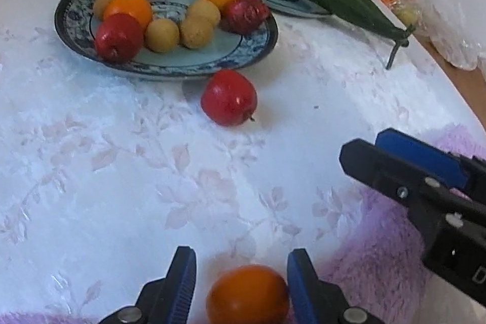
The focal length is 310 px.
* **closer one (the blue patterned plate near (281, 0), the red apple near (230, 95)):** the red apple
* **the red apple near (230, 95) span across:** 31 millimetres
